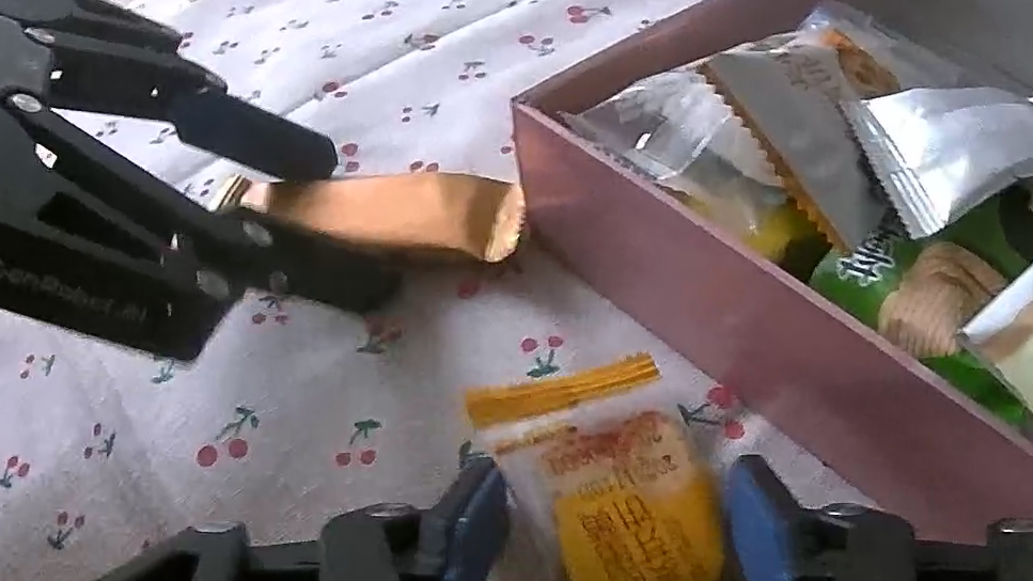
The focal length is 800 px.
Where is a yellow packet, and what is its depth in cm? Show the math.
Location: (598, 455)
Endpoints: (542, 525), (693, 447)
Span in pixels = √((693 - 542)² + (525 - 447)²) = 170 px
Real span ≈ 3.3 cm
Distance = focal length · real span / span in pixels = 800 · 3.3 / 170 = 15.5 cm
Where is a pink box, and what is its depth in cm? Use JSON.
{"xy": [877, 417], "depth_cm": 14.8}
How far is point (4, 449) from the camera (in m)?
0.166
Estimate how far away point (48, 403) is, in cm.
17.7
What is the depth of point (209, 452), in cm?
16.9
